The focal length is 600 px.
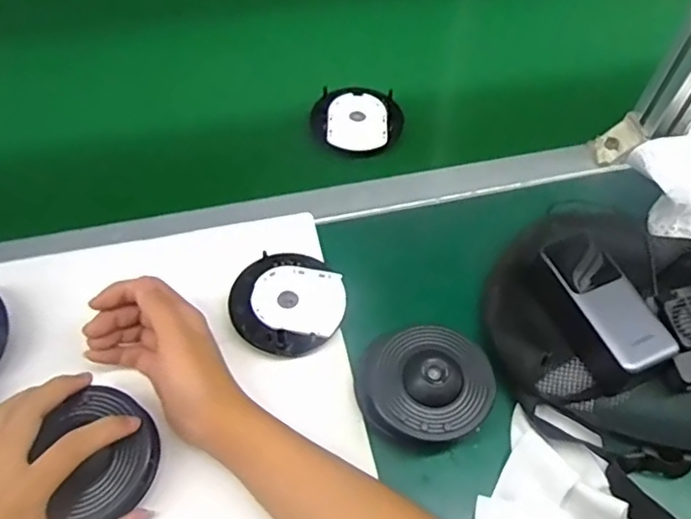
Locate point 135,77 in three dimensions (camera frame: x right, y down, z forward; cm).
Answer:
(-30.0, -26.0, 88.1)

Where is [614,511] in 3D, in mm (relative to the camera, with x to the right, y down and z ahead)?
(186, 174, 398)

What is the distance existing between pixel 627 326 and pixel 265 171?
681 mm

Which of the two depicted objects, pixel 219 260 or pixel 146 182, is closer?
pixel 219 260

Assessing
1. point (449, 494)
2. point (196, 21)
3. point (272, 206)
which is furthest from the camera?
point (196, 21)

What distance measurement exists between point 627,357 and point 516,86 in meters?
0.62

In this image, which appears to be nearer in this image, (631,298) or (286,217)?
(631,298)

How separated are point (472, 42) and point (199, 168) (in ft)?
1.55

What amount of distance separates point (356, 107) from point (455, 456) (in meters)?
0.36

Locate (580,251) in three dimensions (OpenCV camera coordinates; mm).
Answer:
(197, -7, 491)

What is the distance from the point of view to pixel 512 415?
1.472 feet

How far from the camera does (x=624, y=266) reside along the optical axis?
514 mm

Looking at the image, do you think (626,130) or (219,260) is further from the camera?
(626,130)

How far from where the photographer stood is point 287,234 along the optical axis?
54.3cm

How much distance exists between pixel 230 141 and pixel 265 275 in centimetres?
52.7

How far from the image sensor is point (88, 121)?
908mm

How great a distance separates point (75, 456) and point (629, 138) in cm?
56.1

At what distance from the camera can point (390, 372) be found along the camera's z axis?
0.45 meters

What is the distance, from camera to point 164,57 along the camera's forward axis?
2.887 feet

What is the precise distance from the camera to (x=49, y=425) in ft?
1.36

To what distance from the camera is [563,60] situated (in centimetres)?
91.3

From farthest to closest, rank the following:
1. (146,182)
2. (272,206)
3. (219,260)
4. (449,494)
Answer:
(146,182), (272,206), (219,260), (449,494)

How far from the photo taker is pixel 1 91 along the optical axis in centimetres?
83.9
